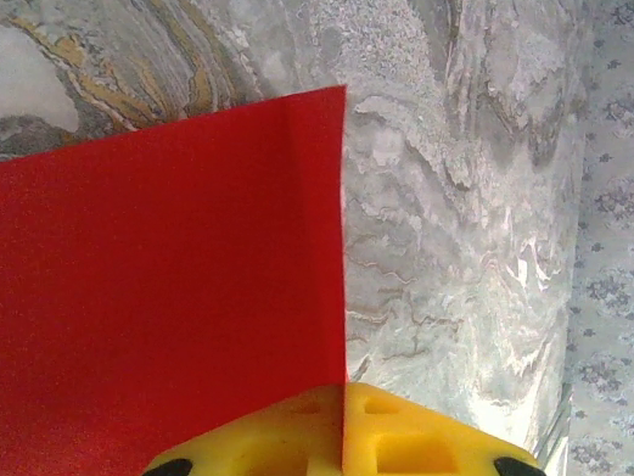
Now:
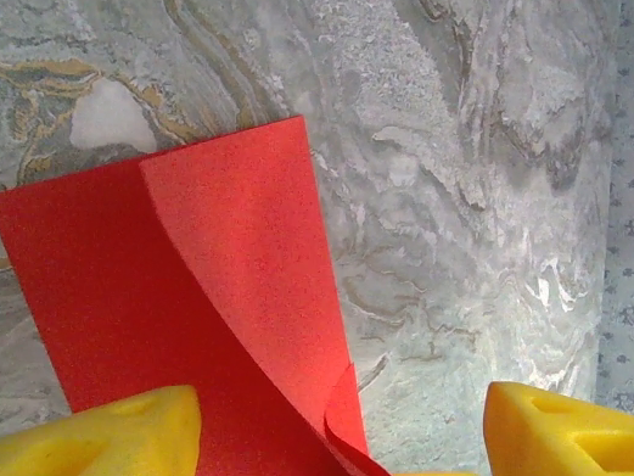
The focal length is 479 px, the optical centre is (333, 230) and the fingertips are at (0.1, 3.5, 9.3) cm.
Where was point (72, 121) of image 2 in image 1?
out of view
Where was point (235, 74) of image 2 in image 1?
[186, 26]
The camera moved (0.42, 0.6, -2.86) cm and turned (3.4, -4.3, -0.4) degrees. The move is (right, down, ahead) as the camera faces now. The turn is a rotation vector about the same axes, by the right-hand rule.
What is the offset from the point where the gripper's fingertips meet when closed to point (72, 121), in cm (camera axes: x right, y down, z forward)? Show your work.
Match in image 1: out of view, so can't triangulate
Depth by eye ≈ 11.1 cm
Right of the camera = (x - centre x) · depth / focal length = (72 - 333) · 11.1 / 479 = -6.0 cm
Down from the camera = (y - centre y) · depth / focal length = (121 - 230) · 11.1 / 479 = -2.5 cm
Offset = (right, down, depth) - fingertips = (-6.0, -2.5, 11.1) - (0.1, 3.5, 9.3) = (-6.1, -6.0, 1.8) cm
Between the fingers? no
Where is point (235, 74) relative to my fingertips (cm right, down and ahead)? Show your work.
Match in image 1: (186, 26)
Lens distortion: small, but the parallax is too slight for a reliable depth
Depth by eye ≈ 14.5 cm
Right of the camera = (x - centre x) · depth / focal length = (235 - 333) · 14.5 / 479 = -3.0 cm
Down from the camera = (y - centre y) · depth / focal length = (74 - 230) · 14.5 / 479 = -4.7 cm
Offset = (right, down, depth) - fingertips = (-3.0, -4.7, 14.5) - (0.1, 3.5, 9.3) = (-3.1, -8.2, 5.2) cm
Between the fingers? no
